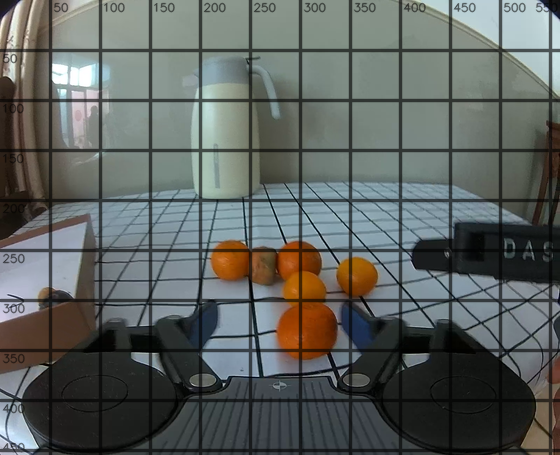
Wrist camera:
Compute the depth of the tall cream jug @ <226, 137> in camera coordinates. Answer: 42.1cm.
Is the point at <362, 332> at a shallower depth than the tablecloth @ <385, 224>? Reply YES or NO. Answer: YES
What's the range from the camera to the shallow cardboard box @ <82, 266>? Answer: Roughly 18.0cm.
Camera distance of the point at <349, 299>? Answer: Roughly 21.8cm from the viewpoint.
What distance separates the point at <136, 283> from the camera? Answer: It's roughly 23.2cm from the lens.
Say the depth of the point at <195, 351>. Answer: The point at <195, 351> sits about 7.3cm away.
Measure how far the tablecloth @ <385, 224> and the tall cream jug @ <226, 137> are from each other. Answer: Looks like 30.0cm.
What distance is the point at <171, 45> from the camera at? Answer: That's 43.2cm.
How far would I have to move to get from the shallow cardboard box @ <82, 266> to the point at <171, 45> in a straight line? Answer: Roughly 53.8cm.
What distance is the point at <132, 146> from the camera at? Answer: That's 51.6cm.
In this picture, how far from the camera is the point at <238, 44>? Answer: Depth: 46.0cm.
